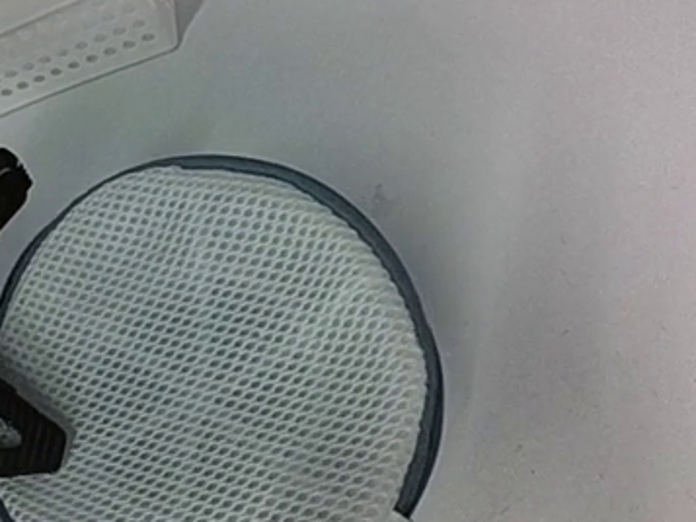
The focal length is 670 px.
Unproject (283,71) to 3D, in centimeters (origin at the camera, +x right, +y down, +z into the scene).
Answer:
(-4.0, -12.4, 42.5)

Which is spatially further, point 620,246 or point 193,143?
point 193,143

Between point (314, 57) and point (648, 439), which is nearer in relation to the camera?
point (648, 439)

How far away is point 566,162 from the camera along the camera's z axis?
1.172ft

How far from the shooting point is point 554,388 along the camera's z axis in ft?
1.003

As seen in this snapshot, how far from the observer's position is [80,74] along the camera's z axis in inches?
17.76

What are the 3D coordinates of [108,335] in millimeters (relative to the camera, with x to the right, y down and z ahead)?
(-80, 25, 213)

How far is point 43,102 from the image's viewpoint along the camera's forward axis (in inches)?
18.27

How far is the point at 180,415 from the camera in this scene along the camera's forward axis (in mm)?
201

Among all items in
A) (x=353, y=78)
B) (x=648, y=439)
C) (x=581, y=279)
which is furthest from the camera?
(x=353, y=78)

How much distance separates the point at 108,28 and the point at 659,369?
393mm

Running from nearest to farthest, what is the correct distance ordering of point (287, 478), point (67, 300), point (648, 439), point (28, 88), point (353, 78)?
point (287, 478), point (67, 300), point (648, 439), point (353, 78), point (28, 88)

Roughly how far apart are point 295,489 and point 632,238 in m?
0.232

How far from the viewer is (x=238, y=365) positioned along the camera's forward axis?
0.668 feet

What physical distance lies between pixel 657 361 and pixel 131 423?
24.2cm

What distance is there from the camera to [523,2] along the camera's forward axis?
415 millimetres

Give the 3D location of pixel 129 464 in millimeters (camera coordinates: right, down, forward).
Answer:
(-68, 65, 197)

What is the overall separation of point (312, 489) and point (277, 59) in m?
0.318

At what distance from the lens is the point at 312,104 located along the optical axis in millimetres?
408

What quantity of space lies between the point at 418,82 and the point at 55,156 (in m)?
0.252

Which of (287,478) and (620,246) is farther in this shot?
(620,246)

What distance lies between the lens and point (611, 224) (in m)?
0.336

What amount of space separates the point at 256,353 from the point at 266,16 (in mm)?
323
